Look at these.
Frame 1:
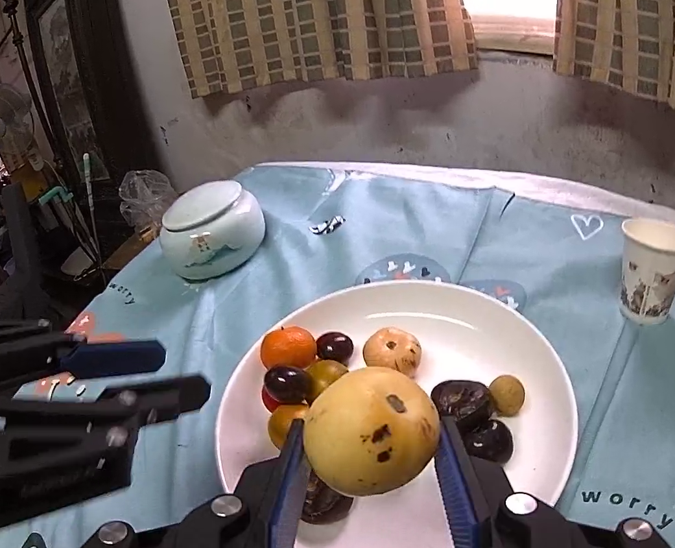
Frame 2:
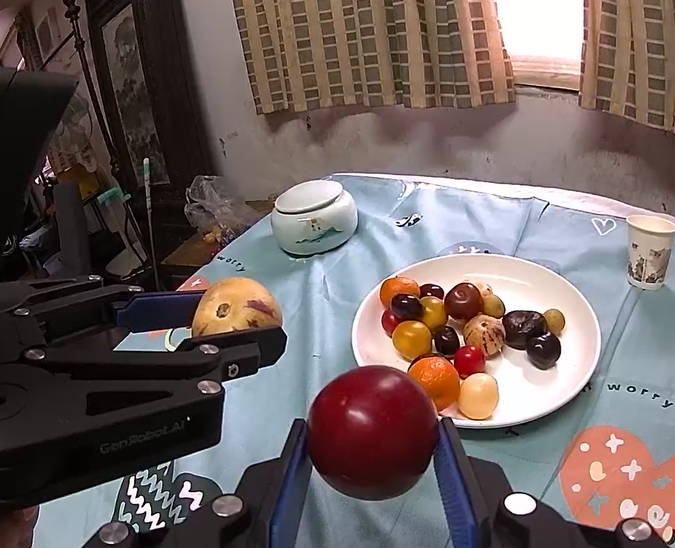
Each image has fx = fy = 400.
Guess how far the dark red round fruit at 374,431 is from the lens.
9.3 centimetres
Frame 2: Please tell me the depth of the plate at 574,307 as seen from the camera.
37.4 centimetres
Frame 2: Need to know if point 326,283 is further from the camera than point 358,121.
No
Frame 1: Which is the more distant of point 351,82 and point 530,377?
Point 351,82
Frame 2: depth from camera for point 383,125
124.9 centimetres
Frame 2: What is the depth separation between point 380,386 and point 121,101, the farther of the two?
145.1 centimetres
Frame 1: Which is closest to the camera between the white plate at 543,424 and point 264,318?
The white plate at 543,424
